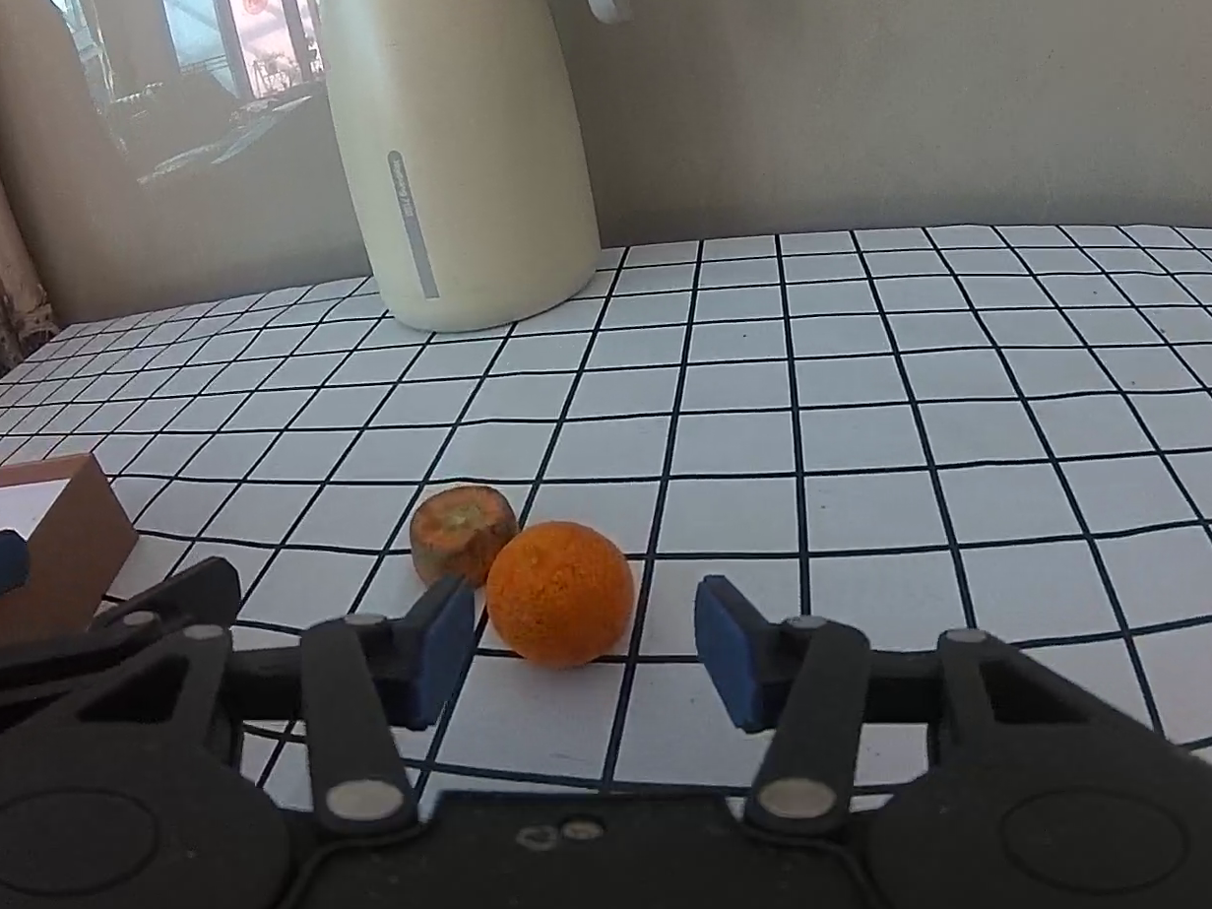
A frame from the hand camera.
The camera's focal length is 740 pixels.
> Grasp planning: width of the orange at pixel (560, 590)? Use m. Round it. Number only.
0.04
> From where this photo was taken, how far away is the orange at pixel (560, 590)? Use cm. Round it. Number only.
18
